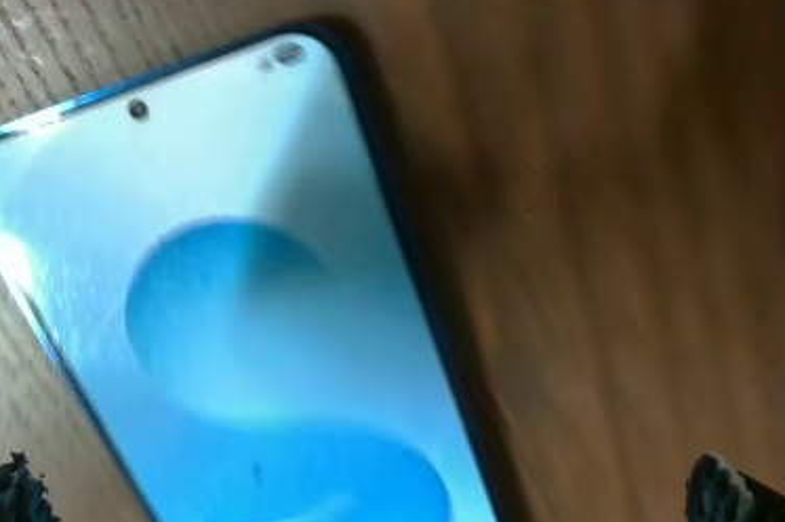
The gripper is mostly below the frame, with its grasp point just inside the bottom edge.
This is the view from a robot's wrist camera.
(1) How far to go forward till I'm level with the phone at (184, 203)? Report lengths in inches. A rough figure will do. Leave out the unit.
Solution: 2
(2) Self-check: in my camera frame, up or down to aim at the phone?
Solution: up
